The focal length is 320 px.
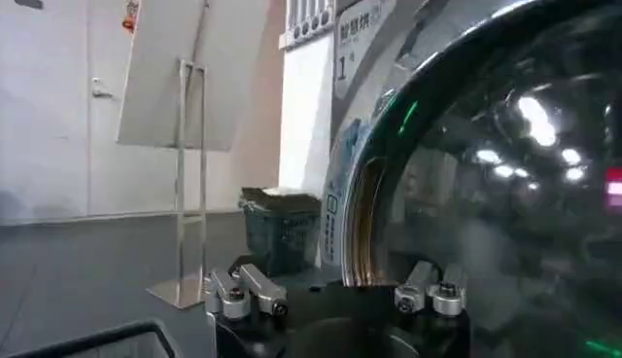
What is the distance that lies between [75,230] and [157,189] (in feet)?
2.408

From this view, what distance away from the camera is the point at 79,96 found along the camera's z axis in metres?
2.553

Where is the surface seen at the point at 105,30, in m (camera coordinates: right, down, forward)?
(-1.732, -1.269, 2.600)

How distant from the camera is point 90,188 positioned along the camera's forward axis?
2.664 meters

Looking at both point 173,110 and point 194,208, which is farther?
point 194,208

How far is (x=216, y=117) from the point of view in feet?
4.997

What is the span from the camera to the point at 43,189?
2491 mm

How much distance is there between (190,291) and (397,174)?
4.273 ft

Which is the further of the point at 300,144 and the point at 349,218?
the point at 300,144

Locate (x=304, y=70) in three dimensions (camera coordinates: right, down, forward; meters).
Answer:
(-0.053, -0.669, 1.877)

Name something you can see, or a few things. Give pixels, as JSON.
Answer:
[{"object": "chrome ring", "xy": [365, 196]}]

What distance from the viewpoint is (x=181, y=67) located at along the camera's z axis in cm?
130.2

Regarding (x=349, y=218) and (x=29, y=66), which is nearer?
(x=349, y=218)

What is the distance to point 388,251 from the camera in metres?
0.446

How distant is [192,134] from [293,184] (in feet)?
2.413

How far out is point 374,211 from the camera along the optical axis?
41.9 cm

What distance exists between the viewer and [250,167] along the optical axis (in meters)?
3.246

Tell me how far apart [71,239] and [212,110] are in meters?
1.518
